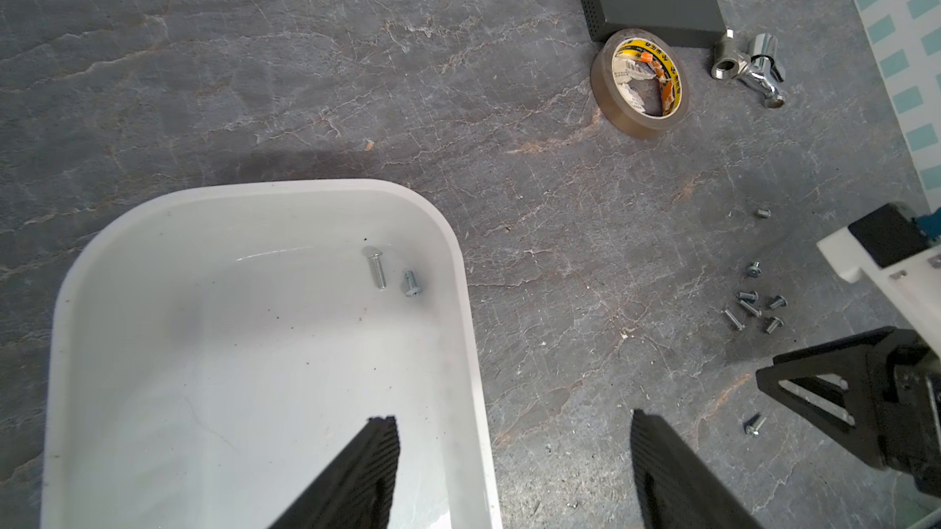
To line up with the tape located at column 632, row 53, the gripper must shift right.
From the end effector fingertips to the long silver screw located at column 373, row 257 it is 0.17 m.
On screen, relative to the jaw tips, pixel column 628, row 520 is lower.
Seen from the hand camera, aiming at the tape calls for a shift up.
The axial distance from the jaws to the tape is 0.32 m.
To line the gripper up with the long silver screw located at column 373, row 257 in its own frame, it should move 0.09 m to the left and 0.03 m down.
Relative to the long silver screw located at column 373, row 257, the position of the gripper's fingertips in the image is lower.
